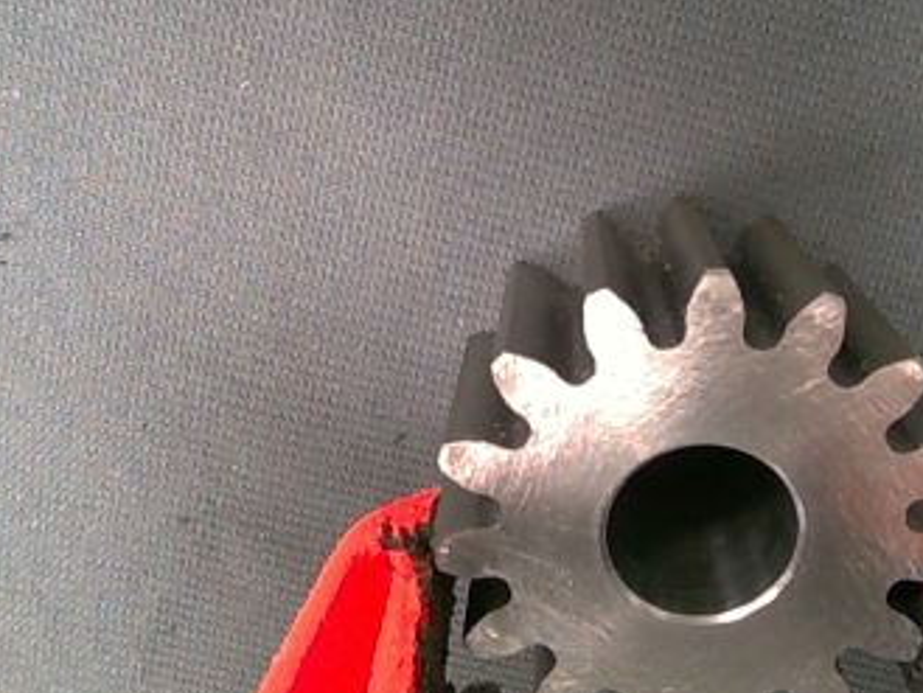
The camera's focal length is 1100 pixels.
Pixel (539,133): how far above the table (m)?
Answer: 0.000
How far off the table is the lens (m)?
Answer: 0.103
